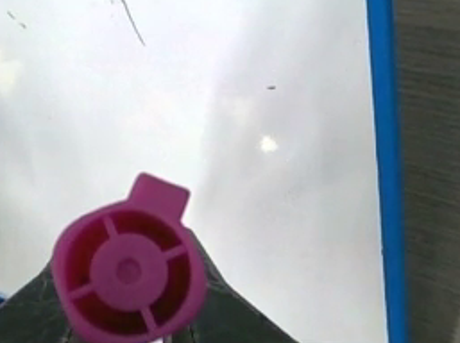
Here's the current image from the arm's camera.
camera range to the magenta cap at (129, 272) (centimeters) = 8.4
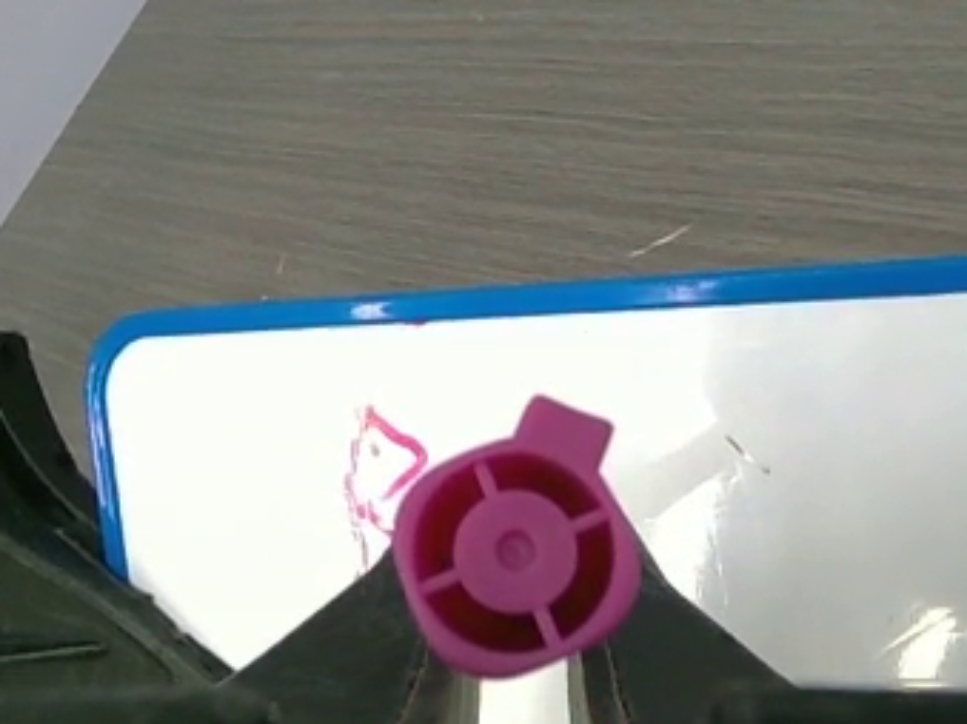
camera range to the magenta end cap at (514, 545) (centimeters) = 8.6
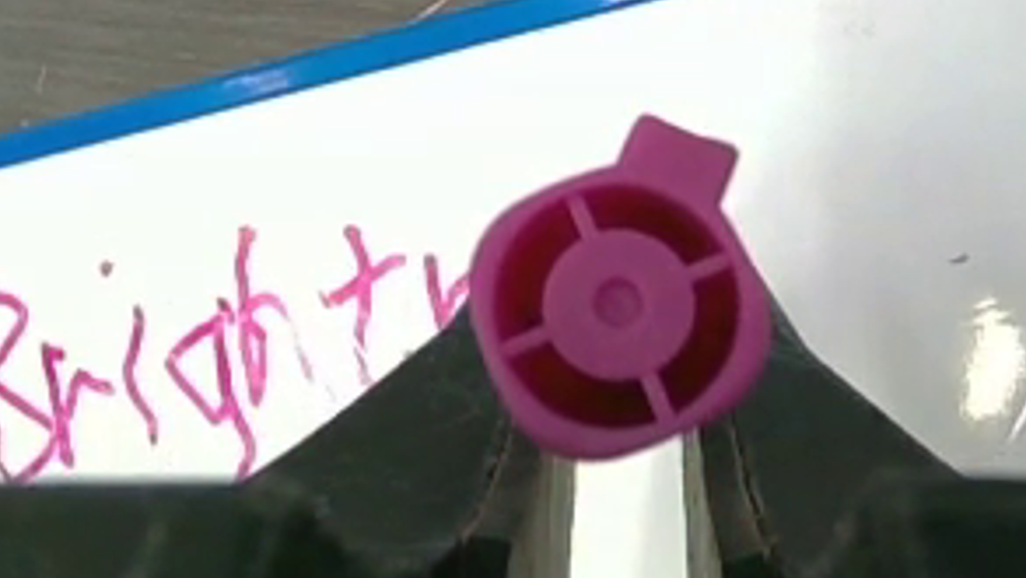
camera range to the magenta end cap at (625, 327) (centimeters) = 8.3
